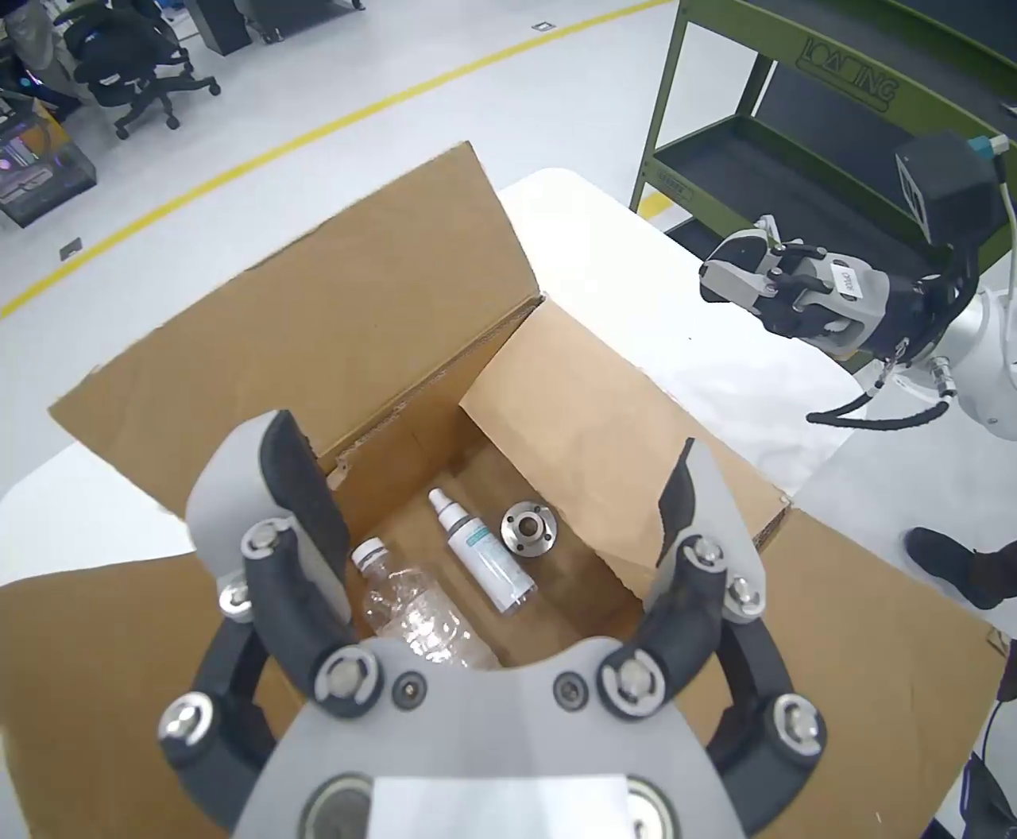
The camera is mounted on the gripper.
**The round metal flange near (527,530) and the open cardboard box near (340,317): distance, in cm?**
They're about 25.8 centimetres apart.

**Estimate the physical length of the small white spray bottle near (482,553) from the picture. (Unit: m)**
I'd guess 0.139 metres.

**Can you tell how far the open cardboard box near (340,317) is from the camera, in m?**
That's 0.241 metres.

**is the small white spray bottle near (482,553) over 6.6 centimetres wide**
no

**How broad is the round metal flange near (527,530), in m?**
About 0.057 metres, judging by the image.

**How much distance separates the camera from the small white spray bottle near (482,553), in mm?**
353 millimetres from the camera.

